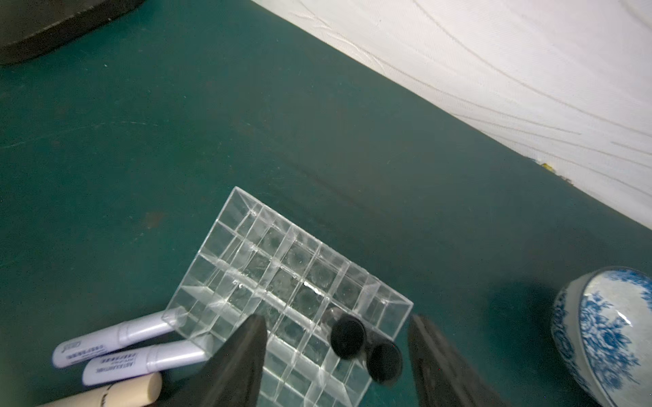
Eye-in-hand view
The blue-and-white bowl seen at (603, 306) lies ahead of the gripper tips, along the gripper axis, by 9.6cm.
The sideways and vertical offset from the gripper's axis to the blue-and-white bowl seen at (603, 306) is 26.5cm to the right and 10.1cm down.
